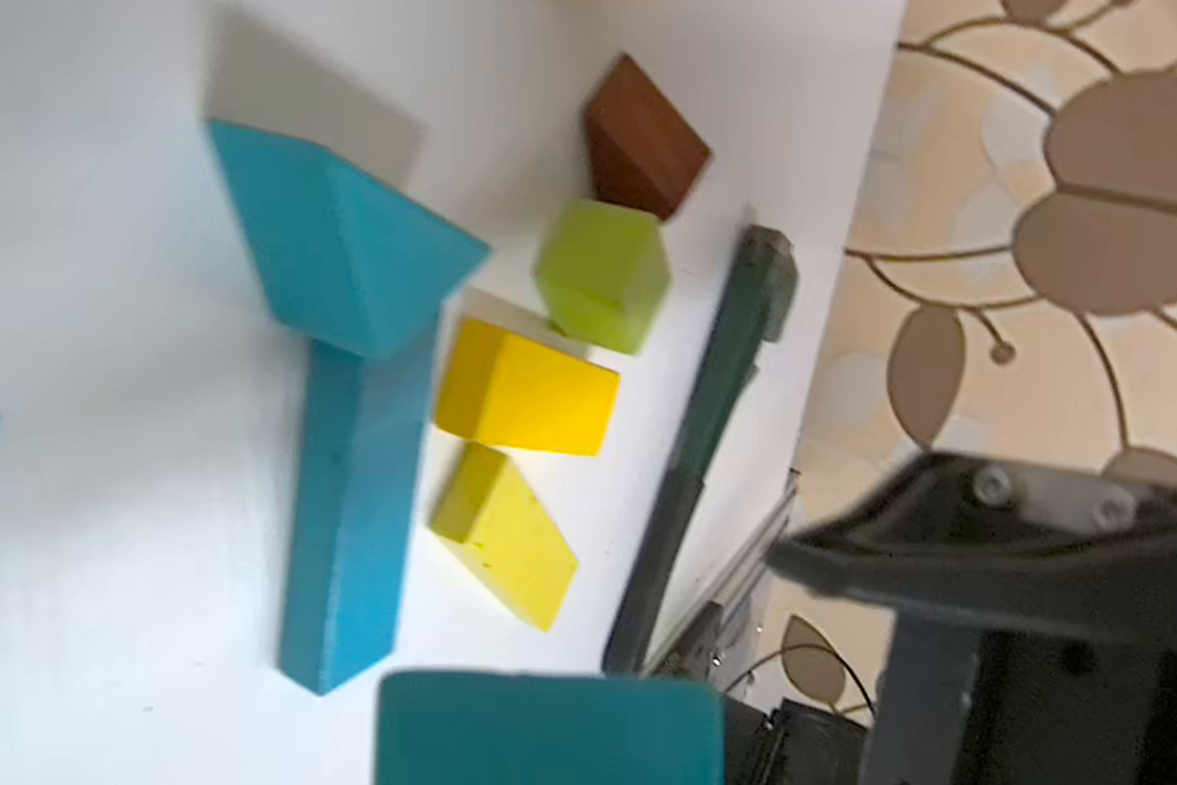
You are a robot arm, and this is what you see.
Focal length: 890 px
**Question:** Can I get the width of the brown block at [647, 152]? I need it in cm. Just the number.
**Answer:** 4.0

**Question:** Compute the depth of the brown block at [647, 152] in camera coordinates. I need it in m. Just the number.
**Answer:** 0.273

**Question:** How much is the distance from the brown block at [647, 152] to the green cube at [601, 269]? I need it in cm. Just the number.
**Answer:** 4.0

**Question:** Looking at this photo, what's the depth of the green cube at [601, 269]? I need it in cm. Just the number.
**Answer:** 26.3

